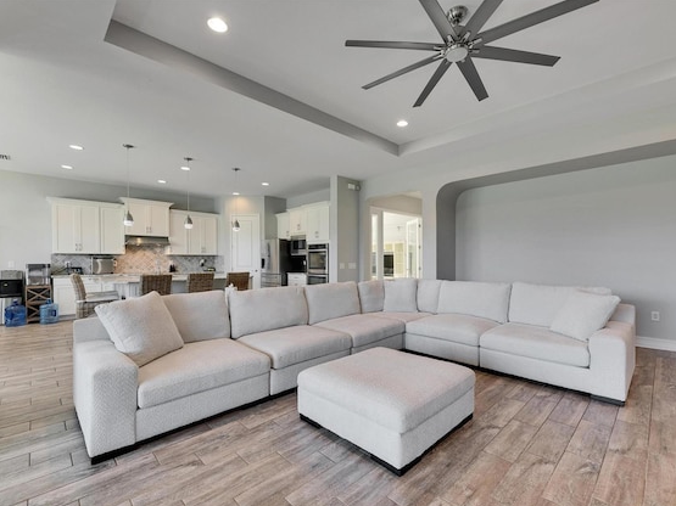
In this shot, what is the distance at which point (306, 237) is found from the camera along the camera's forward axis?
7195 mm

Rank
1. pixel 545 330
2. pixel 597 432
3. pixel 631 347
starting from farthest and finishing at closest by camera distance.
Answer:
pixel 545 330, pixel 631 347, pixel 597 432

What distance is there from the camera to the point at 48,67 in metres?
2.69

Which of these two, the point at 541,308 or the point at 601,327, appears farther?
the point at 541,308

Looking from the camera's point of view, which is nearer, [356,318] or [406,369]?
[406,369]

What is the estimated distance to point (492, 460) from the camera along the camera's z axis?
1808mm

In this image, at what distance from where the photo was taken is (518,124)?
3.76 meters

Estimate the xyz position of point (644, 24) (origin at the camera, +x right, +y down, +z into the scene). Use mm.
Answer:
(2304, -1710, 2350)

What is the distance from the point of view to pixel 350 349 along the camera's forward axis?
10.4 feet

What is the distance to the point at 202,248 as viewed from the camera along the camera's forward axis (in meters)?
7.96

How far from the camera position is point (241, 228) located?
8.07m

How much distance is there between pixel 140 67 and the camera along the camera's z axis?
2.66m

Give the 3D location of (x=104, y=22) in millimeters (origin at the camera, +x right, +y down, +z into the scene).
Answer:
(-1532, -1516, 2185)

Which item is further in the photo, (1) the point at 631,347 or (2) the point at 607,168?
(2) the point at 607,168

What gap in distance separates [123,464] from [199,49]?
2.99m

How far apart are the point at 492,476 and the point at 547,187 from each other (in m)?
4.37

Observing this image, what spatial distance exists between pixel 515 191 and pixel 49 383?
6.19 metres

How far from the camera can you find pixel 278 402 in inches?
103

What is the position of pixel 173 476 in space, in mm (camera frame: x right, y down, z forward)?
(-873, 1193, 1740)

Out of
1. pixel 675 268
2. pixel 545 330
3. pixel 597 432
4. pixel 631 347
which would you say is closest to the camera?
pixel 597 432

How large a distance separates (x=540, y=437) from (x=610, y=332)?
120cm

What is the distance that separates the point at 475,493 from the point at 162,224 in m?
7.60

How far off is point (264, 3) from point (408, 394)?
105 inches
